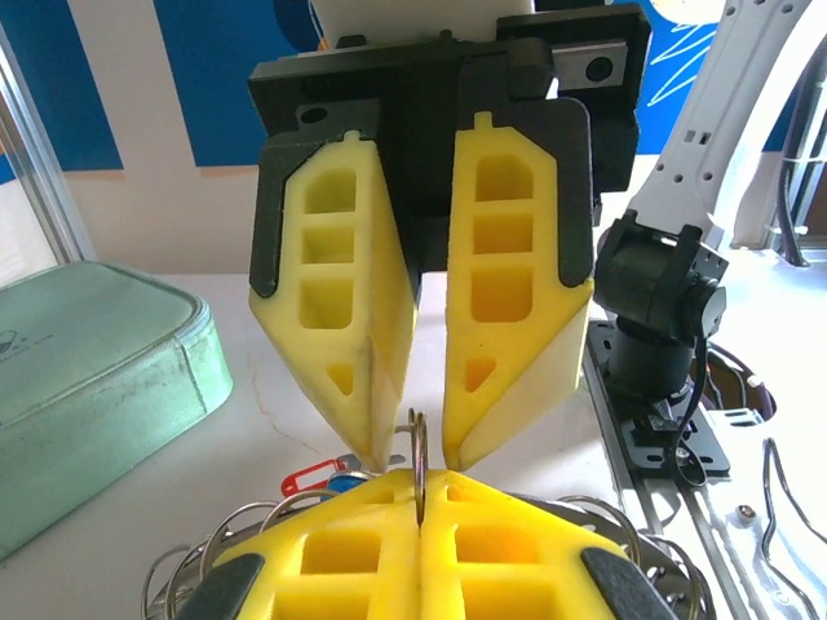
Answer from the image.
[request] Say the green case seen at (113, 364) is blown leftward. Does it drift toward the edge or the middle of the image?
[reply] The edge
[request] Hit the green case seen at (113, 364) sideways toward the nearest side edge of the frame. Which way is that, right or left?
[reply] Left
